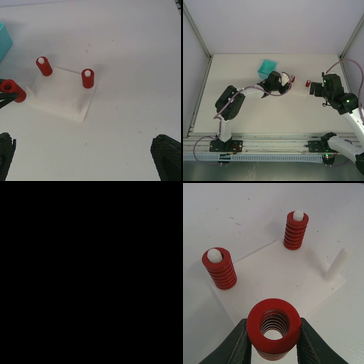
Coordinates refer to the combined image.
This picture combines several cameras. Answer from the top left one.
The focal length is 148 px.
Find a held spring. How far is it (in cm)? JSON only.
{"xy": [13, 91], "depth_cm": 27.2}
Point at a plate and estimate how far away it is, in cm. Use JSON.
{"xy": [63, 94], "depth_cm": 39.4}
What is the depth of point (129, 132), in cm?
35.1
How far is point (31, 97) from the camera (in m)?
0.401
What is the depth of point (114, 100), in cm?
38.5
